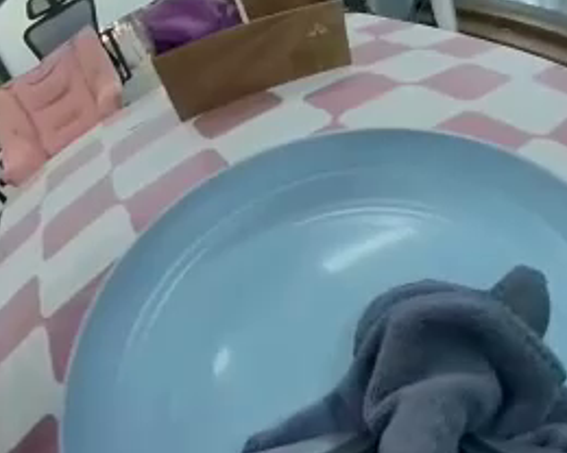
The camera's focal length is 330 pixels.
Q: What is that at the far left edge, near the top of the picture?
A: A pink padded chair
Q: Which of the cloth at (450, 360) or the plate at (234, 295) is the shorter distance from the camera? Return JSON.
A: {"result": "cloth"}
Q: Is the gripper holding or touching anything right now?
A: It seems to be touching a crumpled dark grey cloth, though the gripper itself is hardly visible.
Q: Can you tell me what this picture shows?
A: A crumpled grey cloth lies on a large round blue plate on a pink-and-white checkered table, with a brown box holding something purple and some chairs behind it.
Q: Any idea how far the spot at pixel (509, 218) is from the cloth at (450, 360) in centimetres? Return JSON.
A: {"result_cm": 9.0}
